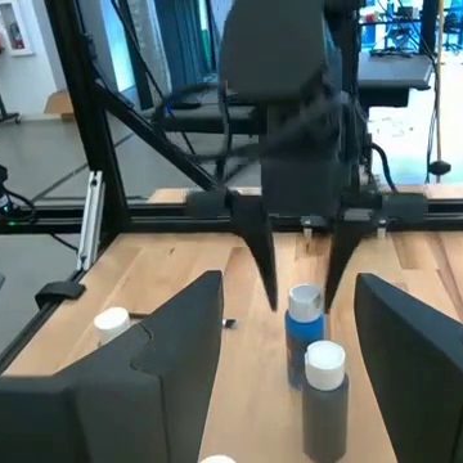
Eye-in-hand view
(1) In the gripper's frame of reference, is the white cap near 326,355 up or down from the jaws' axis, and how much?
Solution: Down 12 cm.
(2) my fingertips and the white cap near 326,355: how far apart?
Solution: About 19 cm.
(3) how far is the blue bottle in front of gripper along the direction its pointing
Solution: About 20 cm.
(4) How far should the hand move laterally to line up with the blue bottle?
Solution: Right 3 cm.
